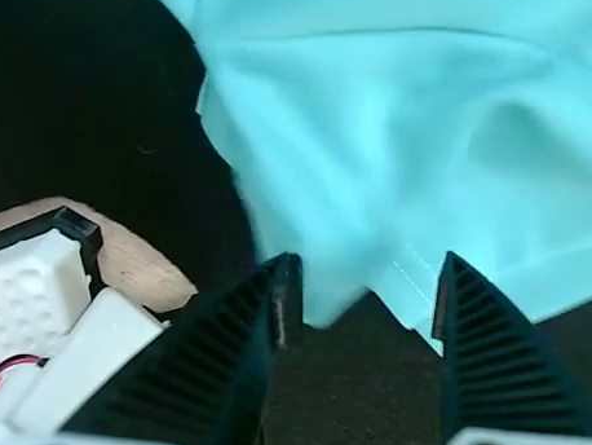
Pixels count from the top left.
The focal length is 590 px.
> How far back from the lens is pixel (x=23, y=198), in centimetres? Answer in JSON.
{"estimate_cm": 20.2}
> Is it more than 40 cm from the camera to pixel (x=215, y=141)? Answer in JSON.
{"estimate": false}
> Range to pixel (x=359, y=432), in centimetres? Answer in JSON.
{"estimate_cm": 23.4}
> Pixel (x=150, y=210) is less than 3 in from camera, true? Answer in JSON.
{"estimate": false}
